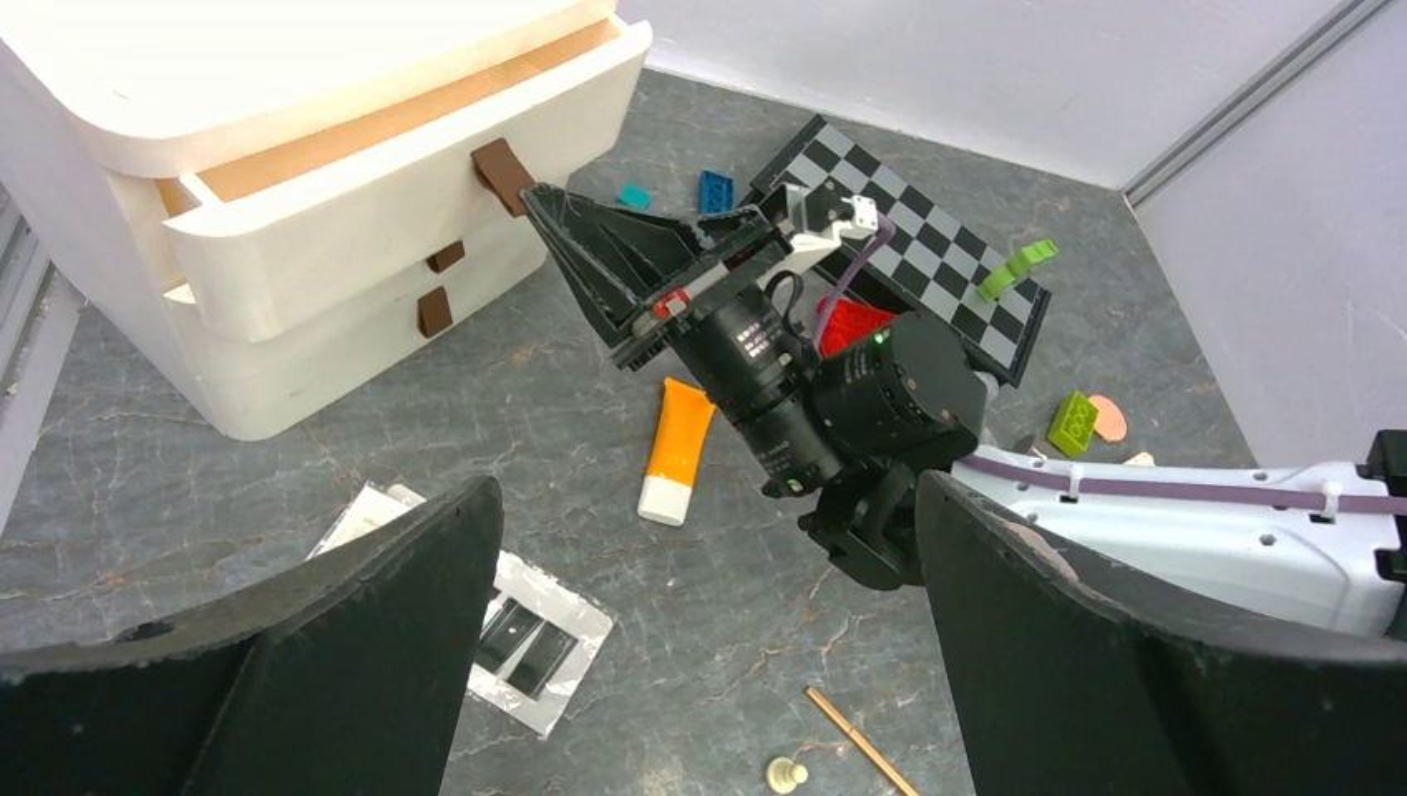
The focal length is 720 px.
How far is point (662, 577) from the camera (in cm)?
49.7
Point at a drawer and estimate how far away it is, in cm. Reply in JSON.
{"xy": [306, 219], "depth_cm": 28.3}
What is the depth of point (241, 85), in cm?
27.6
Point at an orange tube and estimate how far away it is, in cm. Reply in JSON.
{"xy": [686, 413], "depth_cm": 54.9}
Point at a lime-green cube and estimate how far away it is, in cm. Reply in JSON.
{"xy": [1072, 430], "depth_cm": 69.7}
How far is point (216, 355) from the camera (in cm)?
34.9
